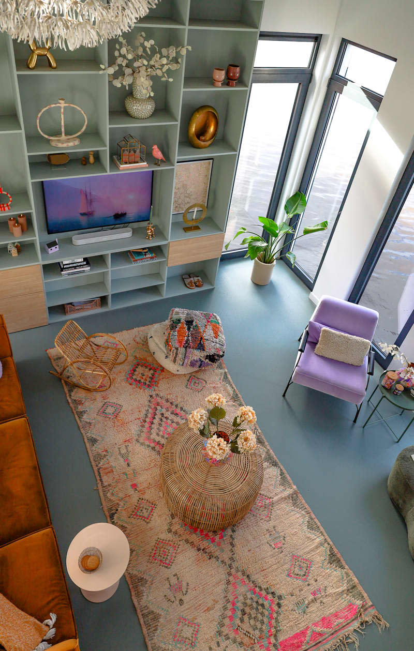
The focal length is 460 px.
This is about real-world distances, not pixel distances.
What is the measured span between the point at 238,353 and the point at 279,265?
6.17ft

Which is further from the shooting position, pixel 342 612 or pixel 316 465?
pixel 316 465

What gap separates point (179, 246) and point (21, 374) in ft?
6.67

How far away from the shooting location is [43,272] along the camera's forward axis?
455 centimetres

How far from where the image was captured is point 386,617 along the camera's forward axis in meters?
3.14

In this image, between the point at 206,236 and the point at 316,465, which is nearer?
the point at 316,465

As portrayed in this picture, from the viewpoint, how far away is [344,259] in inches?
199

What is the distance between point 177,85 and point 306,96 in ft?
6.00

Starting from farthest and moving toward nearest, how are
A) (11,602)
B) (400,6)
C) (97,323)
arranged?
(97,323) > (400,6) > (11,602)

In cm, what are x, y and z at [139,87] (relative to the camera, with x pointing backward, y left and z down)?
(-384, 56, -198)

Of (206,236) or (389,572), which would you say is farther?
(206,236)

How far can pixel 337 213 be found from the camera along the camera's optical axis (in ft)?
17.4

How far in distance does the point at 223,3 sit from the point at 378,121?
174 centimetres

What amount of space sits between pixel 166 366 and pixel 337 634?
8.11 ft

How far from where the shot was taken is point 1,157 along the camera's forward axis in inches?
154

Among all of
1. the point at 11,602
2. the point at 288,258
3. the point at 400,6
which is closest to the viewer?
the point at 11,602

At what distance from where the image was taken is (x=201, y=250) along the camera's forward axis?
512cm

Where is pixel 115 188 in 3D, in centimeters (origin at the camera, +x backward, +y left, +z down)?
(-451, 89, -133)

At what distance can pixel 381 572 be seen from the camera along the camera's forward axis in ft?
11.0

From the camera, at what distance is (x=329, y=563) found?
11.0 ft

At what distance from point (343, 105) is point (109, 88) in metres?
2.44

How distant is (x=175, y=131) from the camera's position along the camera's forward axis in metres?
4.20

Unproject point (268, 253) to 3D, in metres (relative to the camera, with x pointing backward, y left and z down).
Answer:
(-5.53, -0.73, -0.86)
